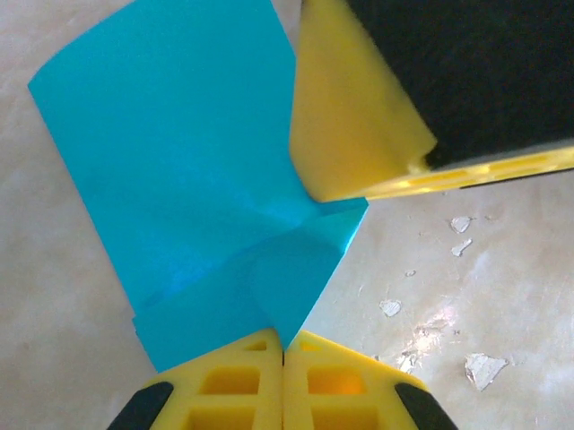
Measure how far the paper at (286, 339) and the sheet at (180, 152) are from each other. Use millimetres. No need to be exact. 89 mm
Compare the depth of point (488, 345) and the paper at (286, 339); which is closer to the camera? The paper at (286, 339)
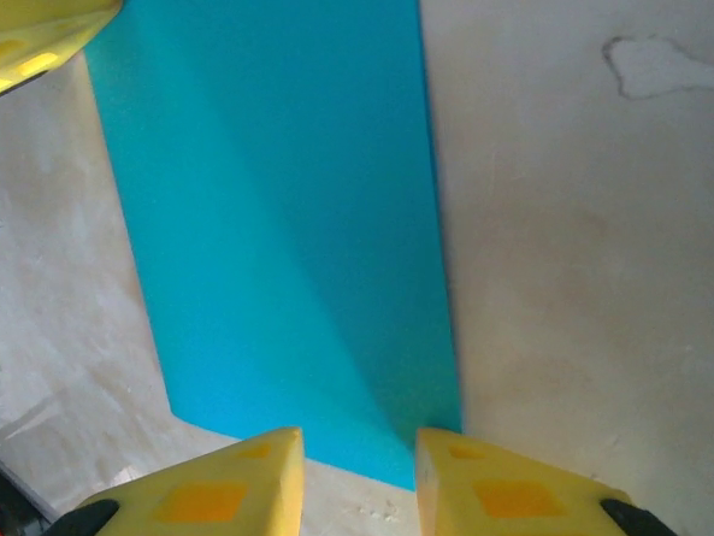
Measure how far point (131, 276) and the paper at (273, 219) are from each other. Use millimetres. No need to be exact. 68 mm
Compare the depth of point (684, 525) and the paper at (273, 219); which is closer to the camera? Point (684, 525)
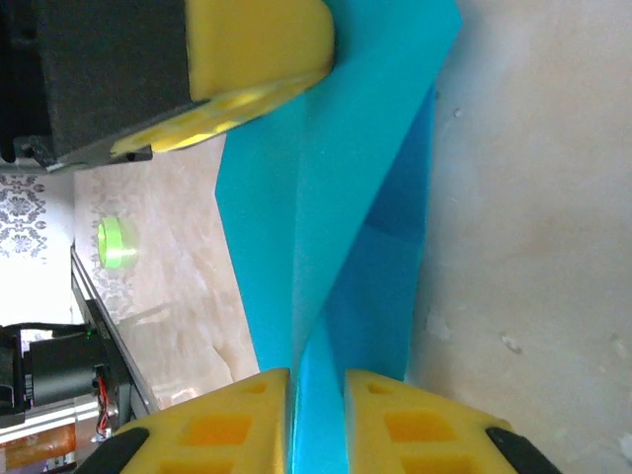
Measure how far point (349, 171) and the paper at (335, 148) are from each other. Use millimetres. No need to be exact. 8 mm
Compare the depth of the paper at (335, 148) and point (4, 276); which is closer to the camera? The paper at (335, 148)
